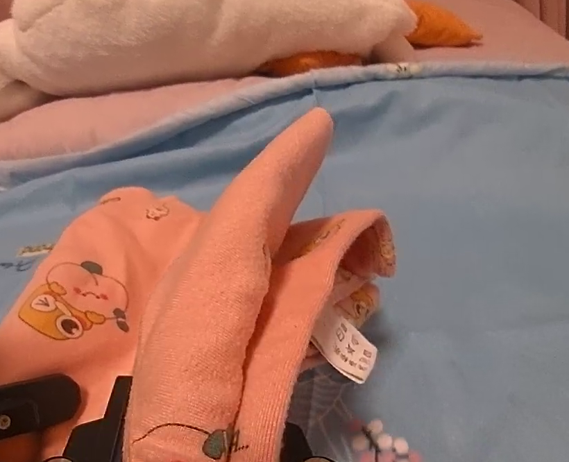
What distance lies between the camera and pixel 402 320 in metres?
0.244

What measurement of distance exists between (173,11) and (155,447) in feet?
1.365

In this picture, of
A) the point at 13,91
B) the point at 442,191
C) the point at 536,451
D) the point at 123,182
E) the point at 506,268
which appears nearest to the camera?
the point at 536,451

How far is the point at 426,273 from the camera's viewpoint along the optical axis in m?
0.270

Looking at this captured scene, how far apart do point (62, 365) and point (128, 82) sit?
1.284ft

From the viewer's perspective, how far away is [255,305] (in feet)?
0.303

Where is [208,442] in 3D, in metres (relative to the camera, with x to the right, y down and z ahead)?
(-0.013, 0.040, 0.074)

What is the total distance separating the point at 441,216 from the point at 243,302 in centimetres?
25.4

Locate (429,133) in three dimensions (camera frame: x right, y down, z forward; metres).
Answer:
(0.131, -0.087, 0.360)

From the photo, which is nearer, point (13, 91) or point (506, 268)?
point (506, 268)

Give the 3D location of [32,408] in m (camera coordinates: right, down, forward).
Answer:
(-0.081, 0.058, 0.114)

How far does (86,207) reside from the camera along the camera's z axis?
0.382 metres

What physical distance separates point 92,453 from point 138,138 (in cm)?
35.5

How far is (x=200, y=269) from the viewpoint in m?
0.092

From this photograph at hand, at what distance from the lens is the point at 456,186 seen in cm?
32.9

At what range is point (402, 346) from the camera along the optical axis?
0.228 meters

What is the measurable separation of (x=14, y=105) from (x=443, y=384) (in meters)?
0.590

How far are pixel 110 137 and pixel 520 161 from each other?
39.3 centimetres

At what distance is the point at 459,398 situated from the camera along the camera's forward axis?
0.645 feet

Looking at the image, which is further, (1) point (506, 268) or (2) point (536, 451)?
(1) point (506, 268)

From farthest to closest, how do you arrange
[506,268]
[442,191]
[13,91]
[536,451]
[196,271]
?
[13,91], [442,191], [506,268], [536,451], [196,271]

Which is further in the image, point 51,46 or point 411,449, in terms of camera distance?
point 51,46

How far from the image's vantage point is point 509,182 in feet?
1.062
